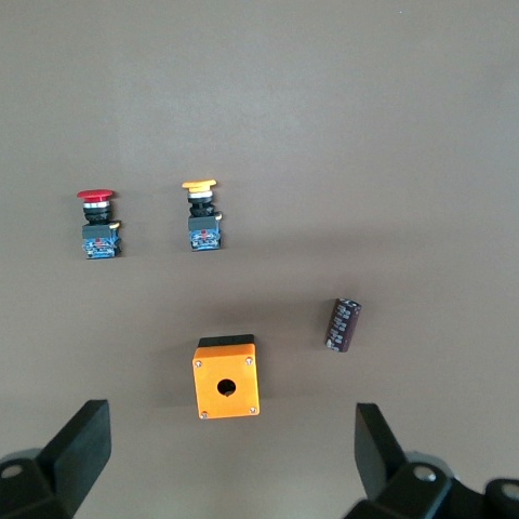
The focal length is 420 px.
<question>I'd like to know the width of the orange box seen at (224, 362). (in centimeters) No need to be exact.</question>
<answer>7 cm.</answer>
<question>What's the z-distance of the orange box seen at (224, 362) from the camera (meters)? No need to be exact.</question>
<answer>0.48 m.</answer>
